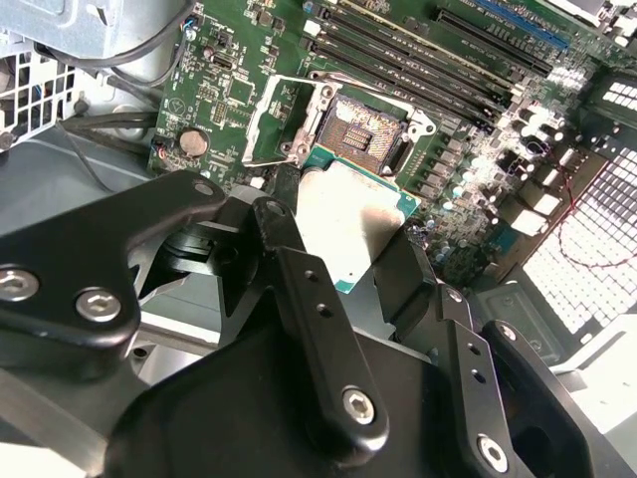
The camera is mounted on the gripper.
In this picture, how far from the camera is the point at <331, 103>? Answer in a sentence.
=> From the viewpoint of this photo, the point at <331, 103> is 11.1 inches away.
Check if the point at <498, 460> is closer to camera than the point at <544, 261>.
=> Yes
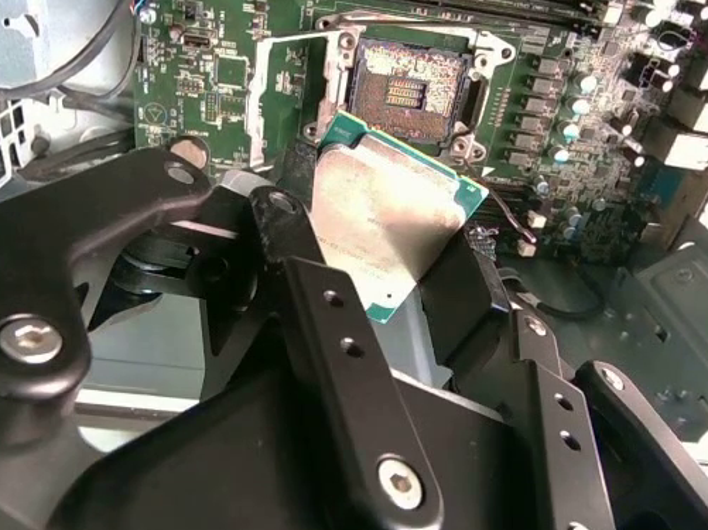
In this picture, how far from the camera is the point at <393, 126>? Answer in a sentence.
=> From the viewpoint of this photo, the point at <393, 126> is 11.9 inches away.
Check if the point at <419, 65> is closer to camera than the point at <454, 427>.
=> No
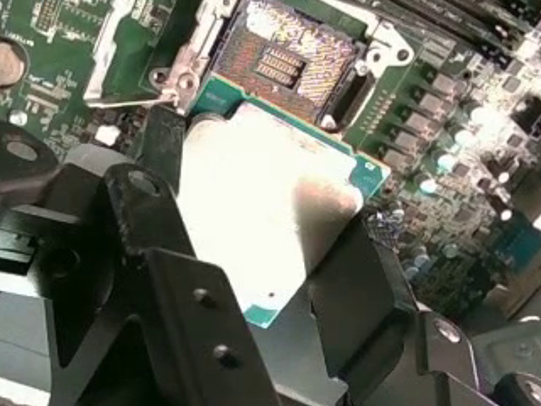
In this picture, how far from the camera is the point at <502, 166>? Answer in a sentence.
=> From the viewpoint of this photo, the point at <502, 166> is 13.3 inches away.
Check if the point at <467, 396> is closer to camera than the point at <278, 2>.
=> Yes
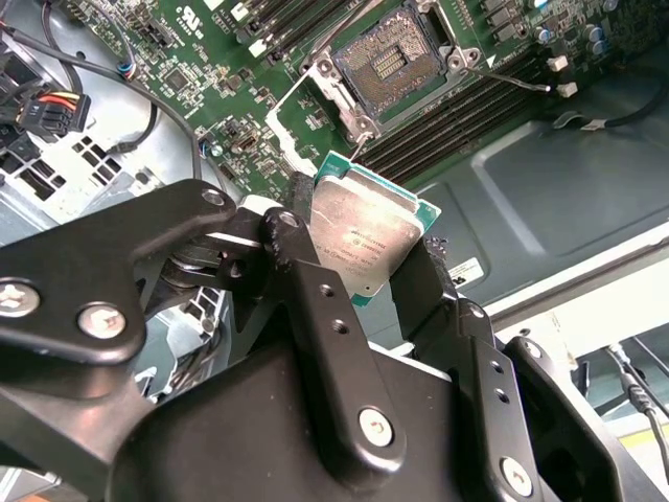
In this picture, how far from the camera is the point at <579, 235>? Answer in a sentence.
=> From the viewpoint of this photo, the point at <579, 235> is 8.2 inches away.
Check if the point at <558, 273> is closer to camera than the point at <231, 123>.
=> Yes
